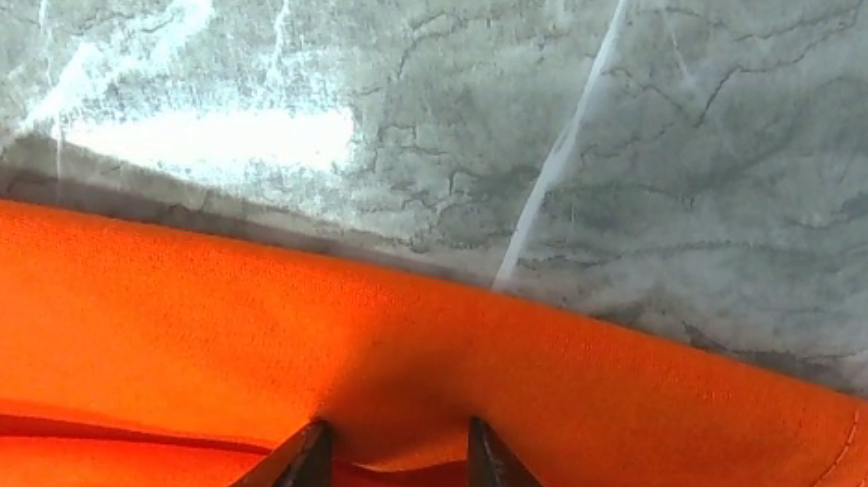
1. Please tell me the depth of the orange cloth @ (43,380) as seen from the camera. Report lengths in cm.
14.7 cm.
2. how far is the orange cloth off the gripper centerline, left or right (cm)?
Left 7.2 cm.
